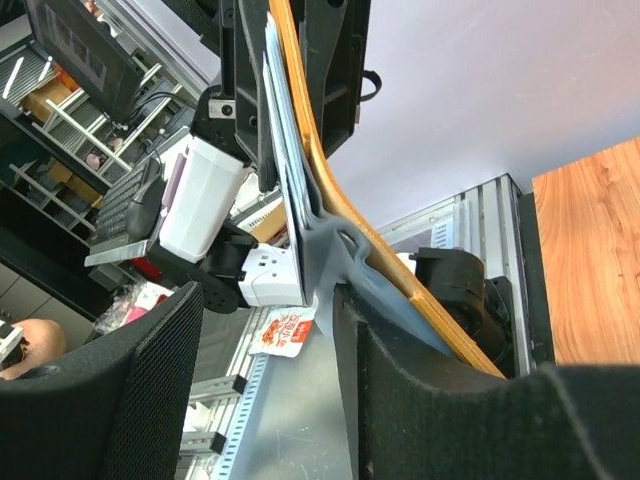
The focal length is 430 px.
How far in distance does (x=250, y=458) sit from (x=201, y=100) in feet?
1.86

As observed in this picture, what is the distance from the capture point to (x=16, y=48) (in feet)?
12.53

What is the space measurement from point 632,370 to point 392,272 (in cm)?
7.8

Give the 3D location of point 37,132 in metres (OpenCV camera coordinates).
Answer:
(-2.607, -0.993, 3.735)

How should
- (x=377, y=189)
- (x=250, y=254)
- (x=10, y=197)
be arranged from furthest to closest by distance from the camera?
(x=10, y=197), (x=377, y=189), (x=250, y=254)

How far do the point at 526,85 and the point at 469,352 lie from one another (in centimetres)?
59.0

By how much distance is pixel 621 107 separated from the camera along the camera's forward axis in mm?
586

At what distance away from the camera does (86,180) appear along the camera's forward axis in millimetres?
3960

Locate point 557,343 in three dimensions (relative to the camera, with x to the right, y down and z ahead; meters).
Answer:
(0.246, 0.108, 0.467)

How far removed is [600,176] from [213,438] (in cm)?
69.2

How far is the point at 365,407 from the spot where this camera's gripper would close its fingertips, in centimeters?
6.9

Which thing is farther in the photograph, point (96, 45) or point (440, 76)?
point (440, 76)

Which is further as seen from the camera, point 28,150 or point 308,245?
point 28,150

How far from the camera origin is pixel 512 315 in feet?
1.71

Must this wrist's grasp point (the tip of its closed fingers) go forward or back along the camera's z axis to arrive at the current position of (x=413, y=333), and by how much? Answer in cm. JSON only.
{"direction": "back", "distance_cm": 3.8}

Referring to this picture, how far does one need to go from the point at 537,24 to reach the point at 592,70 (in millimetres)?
95

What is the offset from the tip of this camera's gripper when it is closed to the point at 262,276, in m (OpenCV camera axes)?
(-0.047, 0.022, 0.330)

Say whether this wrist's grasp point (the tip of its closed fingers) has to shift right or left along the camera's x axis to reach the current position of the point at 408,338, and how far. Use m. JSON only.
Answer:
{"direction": "right", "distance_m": 0.038}

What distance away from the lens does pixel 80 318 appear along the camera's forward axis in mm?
3666

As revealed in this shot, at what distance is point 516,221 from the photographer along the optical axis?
63.5 centimetres

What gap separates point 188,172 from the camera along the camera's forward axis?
0.38 meters

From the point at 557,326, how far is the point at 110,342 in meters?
0.50

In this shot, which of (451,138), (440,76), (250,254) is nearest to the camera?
(250,254)

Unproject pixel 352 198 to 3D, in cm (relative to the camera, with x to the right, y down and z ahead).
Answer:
(5.8, -7.6, 80.0)

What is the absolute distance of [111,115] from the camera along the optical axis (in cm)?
77.0

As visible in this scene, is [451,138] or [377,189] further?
[377,189]

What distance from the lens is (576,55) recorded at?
55.4 cm
